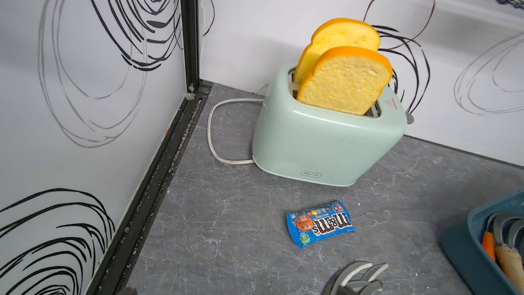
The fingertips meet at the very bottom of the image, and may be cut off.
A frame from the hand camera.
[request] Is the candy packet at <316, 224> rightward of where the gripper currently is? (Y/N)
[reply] Y
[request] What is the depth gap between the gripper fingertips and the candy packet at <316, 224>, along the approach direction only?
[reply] 24.2 centimeters
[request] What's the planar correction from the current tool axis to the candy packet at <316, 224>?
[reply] right: 14.7 centimeters, down: 16.2 centimeters
